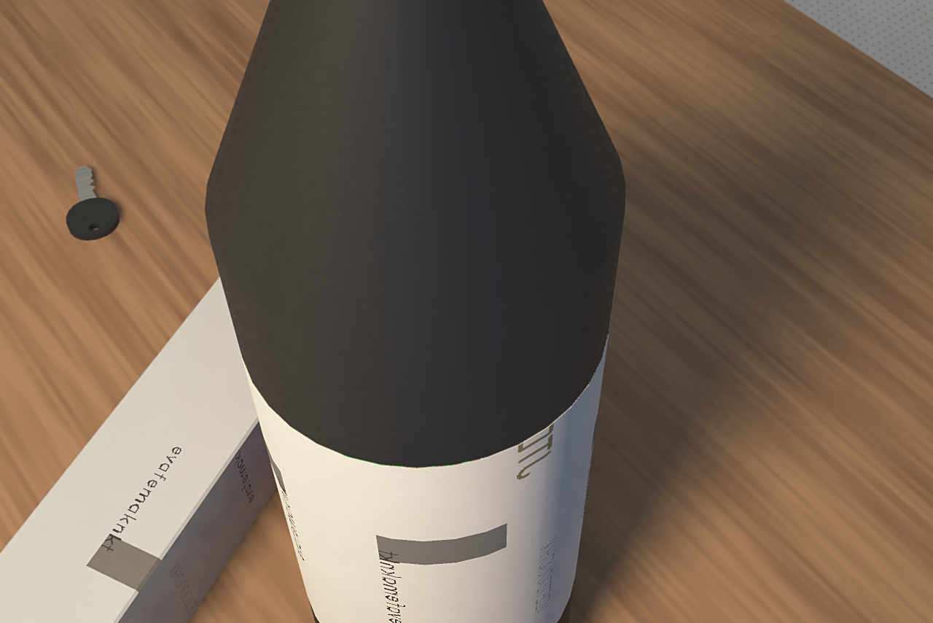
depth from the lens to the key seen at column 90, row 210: 0.460 m
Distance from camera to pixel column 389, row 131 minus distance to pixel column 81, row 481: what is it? -0.170 m
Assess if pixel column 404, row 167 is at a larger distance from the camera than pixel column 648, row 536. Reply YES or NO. NO
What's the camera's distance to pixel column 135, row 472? 0.343 m
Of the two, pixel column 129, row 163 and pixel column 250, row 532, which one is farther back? pixel column 129, row 163
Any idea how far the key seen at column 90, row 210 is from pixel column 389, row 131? 0.320 m
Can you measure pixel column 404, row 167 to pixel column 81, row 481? 0.209 m
